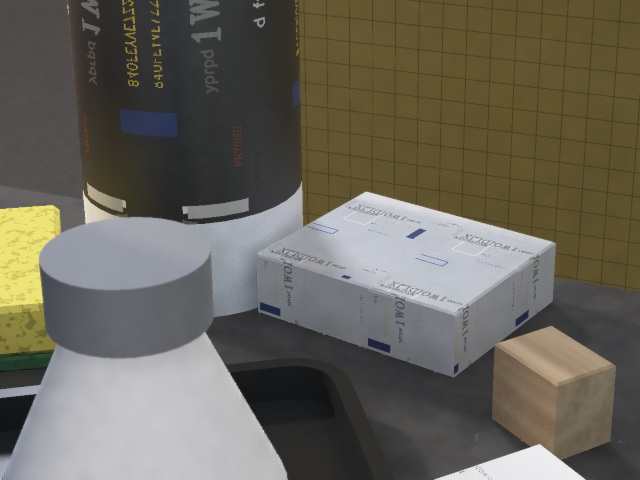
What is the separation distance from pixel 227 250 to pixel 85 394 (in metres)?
0.32

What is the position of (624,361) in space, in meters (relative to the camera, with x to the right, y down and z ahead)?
(0.111, 0.044, 0.560)

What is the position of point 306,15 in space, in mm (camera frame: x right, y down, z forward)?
(-9, -148, 1009)

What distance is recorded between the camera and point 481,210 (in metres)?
1.01

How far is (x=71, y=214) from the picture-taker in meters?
0.69

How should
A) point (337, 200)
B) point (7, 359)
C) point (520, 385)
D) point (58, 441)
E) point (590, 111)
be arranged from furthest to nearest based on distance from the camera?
point (337, 200) → point (590, 111) → point (7, 359) → point (520, 385) → point (58, 441)

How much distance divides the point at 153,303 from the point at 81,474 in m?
0.03

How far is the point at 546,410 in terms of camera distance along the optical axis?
49.4cm

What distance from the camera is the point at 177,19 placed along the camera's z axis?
545mm

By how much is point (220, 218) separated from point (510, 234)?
0.373 ft

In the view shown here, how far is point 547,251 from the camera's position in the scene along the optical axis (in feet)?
1.93

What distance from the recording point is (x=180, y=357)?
0.27 metres

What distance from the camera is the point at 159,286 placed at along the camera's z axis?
0.842 feet

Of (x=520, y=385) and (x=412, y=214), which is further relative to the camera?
(x=412, y=214)

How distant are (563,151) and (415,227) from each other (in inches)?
15.37

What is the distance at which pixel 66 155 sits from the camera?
288.2 cm

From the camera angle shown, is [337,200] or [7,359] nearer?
[7,359]

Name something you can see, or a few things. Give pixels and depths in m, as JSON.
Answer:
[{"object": "block", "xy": [553, 392], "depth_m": 0.488}]
